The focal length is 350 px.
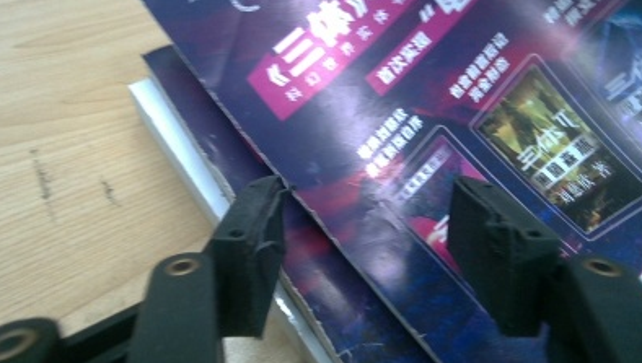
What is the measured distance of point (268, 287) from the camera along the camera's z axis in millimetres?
75

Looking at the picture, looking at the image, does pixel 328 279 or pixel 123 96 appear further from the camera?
pixel 123 96

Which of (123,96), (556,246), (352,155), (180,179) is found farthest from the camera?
(123,96)

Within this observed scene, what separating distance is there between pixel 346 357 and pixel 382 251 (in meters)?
0.03

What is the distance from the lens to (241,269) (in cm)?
6.8

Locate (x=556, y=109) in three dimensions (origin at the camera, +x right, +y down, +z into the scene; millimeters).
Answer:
(89, -27, 131)

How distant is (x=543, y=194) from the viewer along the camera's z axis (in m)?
0.11

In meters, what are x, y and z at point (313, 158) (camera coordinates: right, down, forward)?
(-0.002, -0.007, 0.110)

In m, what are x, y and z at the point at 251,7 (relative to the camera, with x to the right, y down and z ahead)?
(-0.027, -0.067, 0.136)

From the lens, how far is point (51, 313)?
0.12 meters

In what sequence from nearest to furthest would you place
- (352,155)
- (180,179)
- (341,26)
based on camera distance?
1. (352,155)
2. (341,26)
3. (180,179)

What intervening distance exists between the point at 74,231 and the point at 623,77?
0.721 ft

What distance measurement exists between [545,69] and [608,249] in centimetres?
7.3

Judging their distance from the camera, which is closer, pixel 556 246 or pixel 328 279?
pixel 556 246

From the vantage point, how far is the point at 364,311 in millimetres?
87

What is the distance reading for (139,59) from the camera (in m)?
0.20

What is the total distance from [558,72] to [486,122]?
0.04 m

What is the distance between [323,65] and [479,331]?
9.7cm

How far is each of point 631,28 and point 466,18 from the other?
0.204ft

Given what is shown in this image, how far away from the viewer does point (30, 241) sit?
5.24 inches

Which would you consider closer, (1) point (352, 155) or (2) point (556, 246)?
(2) point (556, 246)

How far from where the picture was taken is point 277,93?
0.13 meters

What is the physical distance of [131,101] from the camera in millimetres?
179
